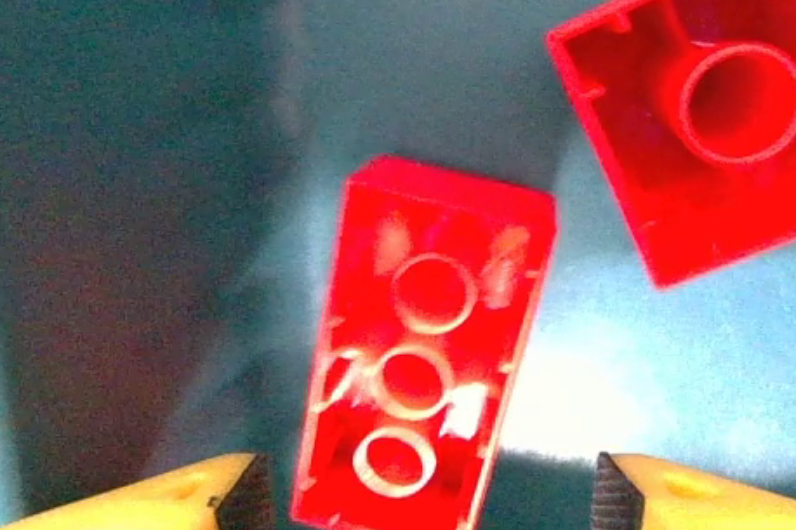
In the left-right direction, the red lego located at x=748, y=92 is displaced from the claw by 38 mm right.
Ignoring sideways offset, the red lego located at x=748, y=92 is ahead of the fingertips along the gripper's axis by 13 mm.
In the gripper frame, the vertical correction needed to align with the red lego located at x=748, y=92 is 51 mm up.
